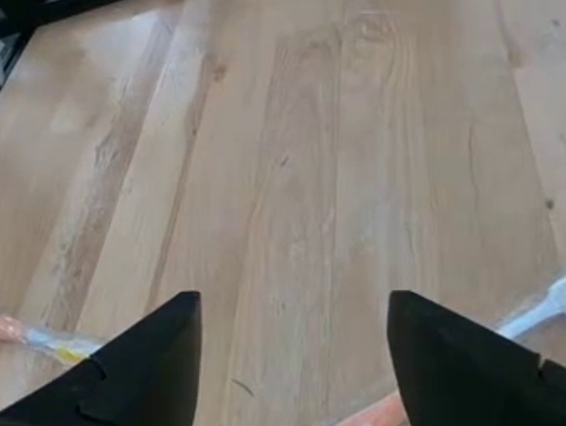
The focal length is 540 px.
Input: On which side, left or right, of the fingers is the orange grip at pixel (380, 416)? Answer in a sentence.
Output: The orange grip at pixel (380, 416) lies to the gripper's right.
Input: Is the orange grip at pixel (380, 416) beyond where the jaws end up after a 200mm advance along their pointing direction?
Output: No
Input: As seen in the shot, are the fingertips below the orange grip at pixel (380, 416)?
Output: No.
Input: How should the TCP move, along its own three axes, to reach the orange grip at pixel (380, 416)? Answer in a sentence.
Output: It's 42mm to the right, 86mm down and 69mm forward in the gripper's frame.
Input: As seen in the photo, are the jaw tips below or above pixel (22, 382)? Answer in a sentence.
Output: The jaw tips appear above pixel (22, 382) in the photo.
